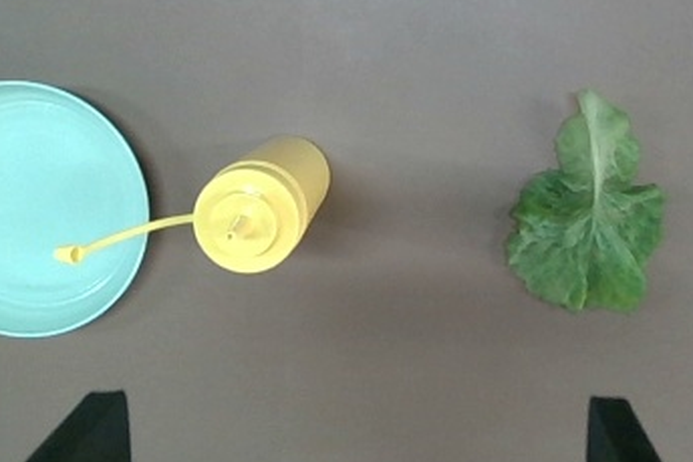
object length the leaf at (587, 218)	6.3 in
the leaf at (587, 218) width estimate	4.3 in
the leaf at (587, 218) depth	23.3 in
